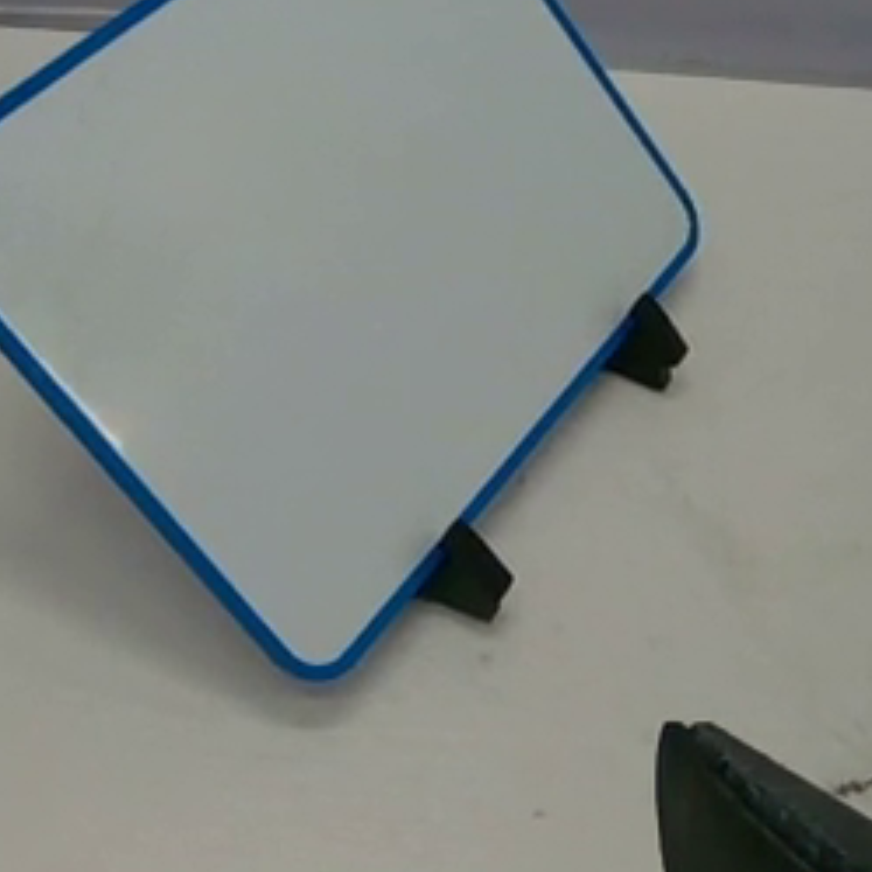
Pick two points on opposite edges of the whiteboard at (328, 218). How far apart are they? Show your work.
Real size ≈ 20.7 cm
Edges: (141, 2), (528, 449)
Size in the image = √((528 − 141)² + (449 − 2)²) = 591 px
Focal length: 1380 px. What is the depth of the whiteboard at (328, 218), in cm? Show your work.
Distance = focal length × real size / size in the image = 1380 × 20.7 / 591 = 48.3 cm
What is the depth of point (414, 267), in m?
0.503
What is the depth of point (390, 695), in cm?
48.5
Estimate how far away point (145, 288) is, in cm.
44.0
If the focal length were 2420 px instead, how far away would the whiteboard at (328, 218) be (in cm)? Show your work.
Distance = focal length × real size / size in the image = 2420 × 20.7 / 591 = 84.8 cm
